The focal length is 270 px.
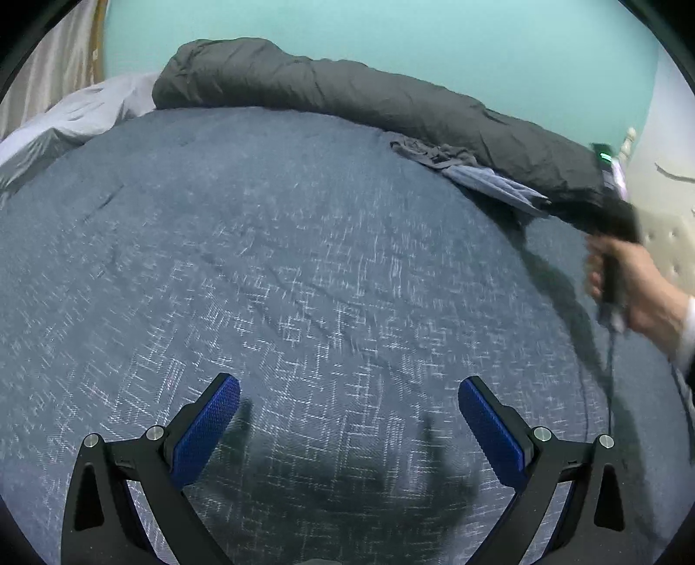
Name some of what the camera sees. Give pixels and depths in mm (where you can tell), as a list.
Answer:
- bare bedspread [304, 261]: 226 mm
- cream tufted headboard [665, 235]

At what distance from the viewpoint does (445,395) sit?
16.9 centimetres

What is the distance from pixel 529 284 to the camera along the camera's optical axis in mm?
299

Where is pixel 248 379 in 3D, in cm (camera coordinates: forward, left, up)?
(14.6, 5.9, -4.9)

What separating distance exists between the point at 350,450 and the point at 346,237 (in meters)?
0.194

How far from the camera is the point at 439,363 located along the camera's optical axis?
0.613 ft

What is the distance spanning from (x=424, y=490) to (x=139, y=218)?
1.141 feet

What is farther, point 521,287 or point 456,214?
point 456,214

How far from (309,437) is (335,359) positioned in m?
0.054

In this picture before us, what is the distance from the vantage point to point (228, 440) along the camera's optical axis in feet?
0.394

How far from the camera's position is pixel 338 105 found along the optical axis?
1.881ft

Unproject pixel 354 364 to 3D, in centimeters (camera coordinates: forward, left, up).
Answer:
(17.1, -0.4, -4.4)

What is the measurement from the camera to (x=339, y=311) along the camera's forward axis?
197 mm

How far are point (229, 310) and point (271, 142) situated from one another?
38.5 centimetres

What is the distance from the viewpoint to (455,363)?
0.190m

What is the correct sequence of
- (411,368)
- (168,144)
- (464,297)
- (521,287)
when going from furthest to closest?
1. (168,144)
2. (521,287)
3. (464,297)
4. (411,368)

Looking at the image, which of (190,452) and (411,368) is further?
(411,368)

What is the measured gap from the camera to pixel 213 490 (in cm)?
9.9
